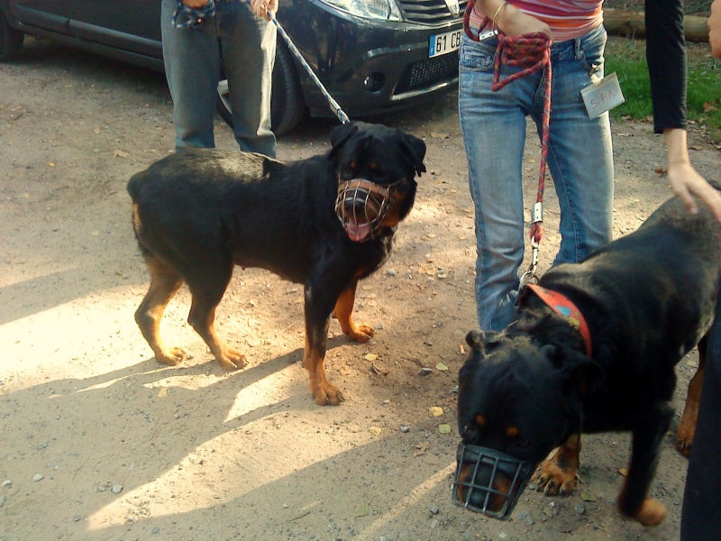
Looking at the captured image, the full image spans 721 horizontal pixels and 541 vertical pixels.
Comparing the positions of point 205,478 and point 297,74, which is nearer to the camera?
point 205,478

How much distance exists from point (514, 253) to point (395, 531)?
1.32 meters

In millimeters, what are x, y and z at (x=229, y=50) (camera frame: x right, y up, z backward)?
(-818, 1369, -4082)

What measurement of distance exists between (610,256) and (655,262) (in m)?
0.17

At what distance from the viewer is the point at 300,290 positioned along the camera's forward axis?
14.6 feet

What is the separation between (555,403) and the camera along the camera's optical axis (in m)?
2.08

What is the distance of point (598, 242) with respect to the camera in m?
3.04

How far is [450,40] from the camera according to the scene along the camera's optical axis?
6043 millimetres

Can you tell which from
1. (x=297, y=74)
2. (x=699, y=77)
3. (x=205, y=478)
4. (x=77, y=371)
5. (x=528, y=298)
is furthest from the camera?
(x=699, y=77)

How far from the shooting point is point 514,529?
2752 mm

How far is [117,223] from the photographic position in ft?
16.6

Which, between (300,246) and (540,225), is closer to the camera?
(540,225)

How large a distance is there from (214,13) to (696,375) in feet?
10.8

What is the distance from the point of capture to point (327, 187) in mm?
3342

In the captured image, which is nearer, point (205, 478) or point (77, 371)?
point (205, 478)

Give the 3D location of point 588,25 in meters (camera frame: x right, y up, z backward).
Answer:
(0.98, 1.05, -2.81)

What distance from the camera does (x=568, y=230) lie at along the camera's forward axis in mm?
3121

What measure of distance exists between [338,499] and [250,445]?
55 centimetres

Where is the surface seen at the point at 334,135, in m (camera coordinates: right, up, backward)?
(-0.13, 0.67, -3.24)

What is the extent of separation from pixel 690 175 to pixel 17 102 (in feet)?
23.1

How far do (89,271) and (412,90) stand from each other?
3.35 m

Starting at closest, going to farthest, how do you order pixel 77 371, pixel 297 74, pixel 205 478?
1. pixel 205 478
2. pixel 77 371
3. pixel 297 74

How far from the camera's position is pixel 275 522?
280cm
